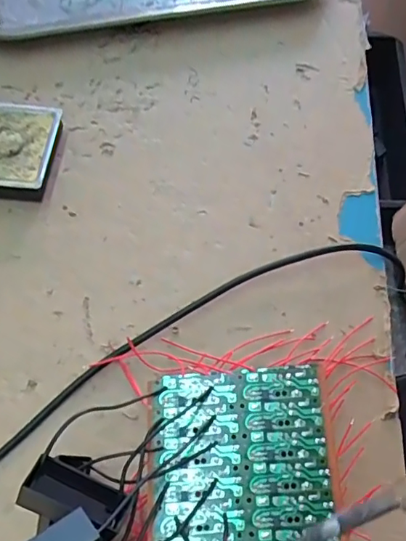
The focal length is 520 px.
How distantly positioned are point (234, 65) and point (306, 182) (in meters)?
0.125

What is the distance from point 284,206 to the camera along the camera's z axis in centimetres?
37.1

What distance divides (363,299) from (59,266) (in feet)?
0.671

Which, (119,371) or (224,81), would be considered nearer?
(119,371)

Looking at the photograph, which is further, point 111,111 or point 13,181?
point 111,111

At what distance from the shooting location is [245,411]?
270 mm

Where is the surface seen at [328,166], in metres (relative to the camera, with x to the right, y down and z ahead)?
(0.094, -0.077, 0.385)

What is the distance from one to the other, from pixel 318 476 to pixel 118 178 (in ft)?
0.820

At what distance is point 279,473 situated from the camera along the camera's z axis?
253mm

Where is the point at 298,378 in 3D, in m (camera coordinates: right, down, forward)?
(0.052, 0.059, 0.274)

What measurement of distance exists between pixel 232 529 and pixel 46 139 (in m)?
0.290

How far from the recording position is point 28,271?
1.179 feet

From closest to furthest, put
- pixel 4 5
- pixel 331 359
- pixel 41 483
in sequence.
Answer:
pixel 41 483
pixel 331 359
pixel 4 5

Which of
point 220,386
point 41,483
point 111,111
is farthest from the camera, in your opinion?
point 111,111

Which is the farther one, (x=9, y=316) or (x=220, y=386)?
(x=9, y=316)

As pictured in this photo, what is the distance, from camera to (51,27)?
1.473ft

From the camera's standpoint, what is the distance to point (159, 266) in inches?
13.97

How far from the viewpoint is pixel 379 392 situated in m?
0.300

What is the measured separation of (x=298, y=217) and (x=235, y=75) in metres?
0.140

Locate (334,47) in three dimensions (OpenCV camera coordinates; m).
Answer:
(0.109, -0.182, 0.433)

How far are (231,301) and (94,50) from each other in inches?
9.83

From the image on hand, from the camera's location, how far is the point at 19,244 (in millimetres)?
370

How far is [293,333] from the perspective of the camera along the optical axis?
326 millimetres
